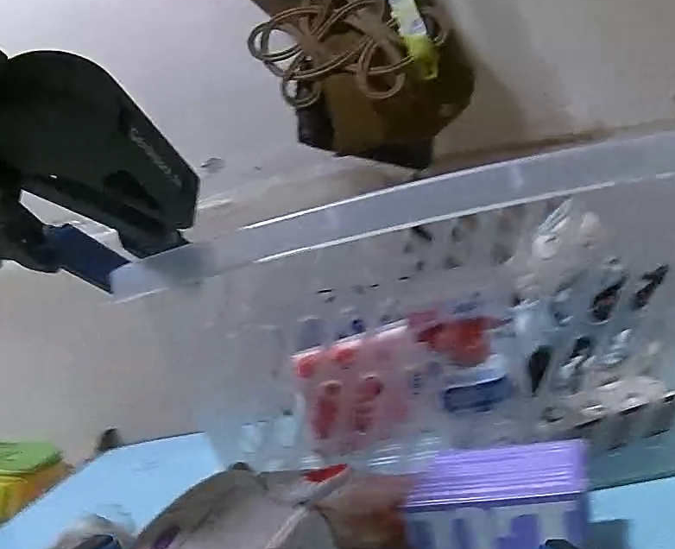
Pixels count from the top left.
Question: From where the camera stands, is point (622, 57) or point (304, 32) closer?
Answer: Point (304, 32).

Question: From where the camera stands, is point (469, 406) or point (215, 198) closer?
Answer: Point (469, 406).

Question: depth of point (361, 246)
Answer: 219 mm.

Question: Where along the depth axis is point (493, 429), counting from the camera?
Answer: 233 mm.

